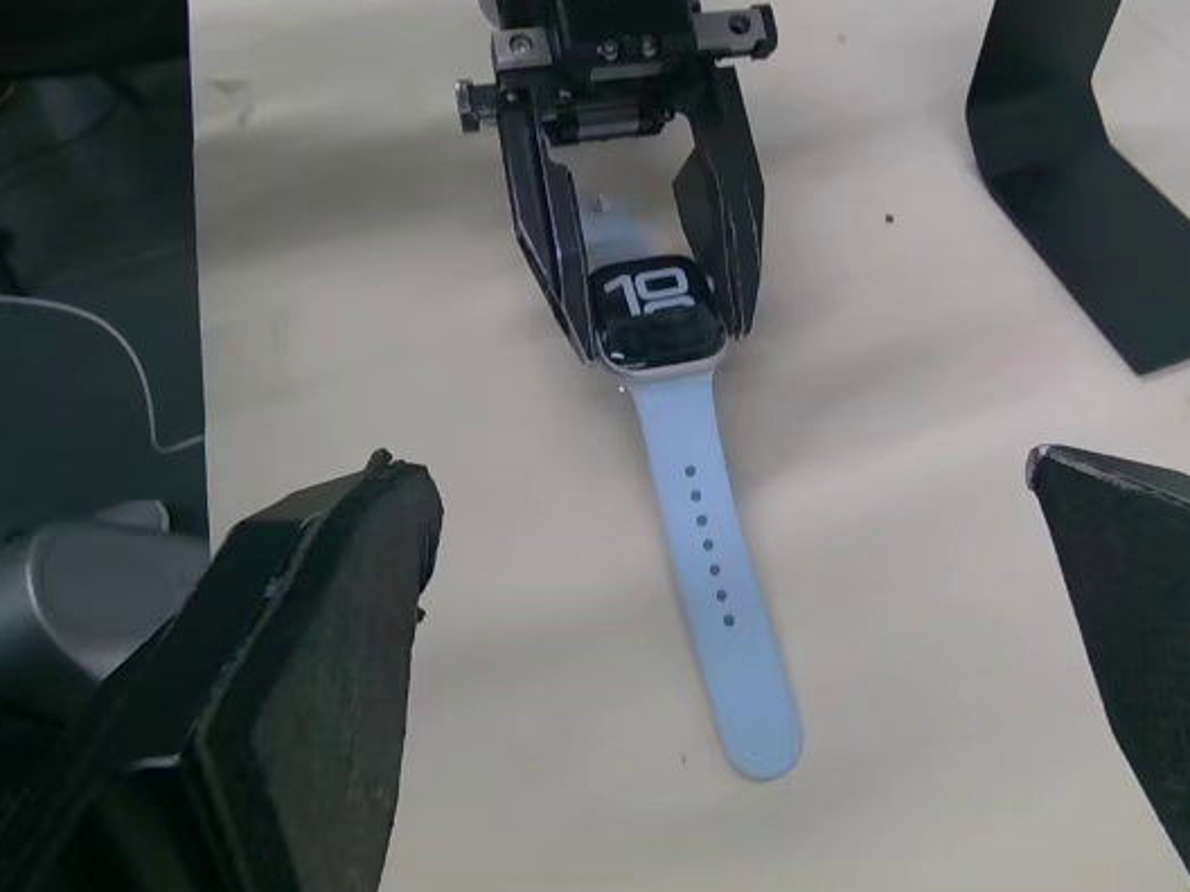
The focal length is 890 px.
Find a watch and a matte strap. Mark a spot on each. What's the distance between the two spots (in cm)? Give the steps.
Watch: pixel (656, 318), depth ≈ 23.3 cm
Matte strap: pixel (726, 611), depth ≈ 22.8 cm
Difference in the image plane ≈ 7.8 cm
Depth difference = 23.3 − 22.8 = 0.5 cm
Straight-line distance = √(difference in the image plane² + depth difference²) = √(7.8² + 0.5²) = 7.8 cm
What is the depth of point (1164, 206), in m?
0.302
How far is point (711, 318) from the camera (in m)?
0.236
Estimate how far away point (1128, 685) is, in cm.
8.3
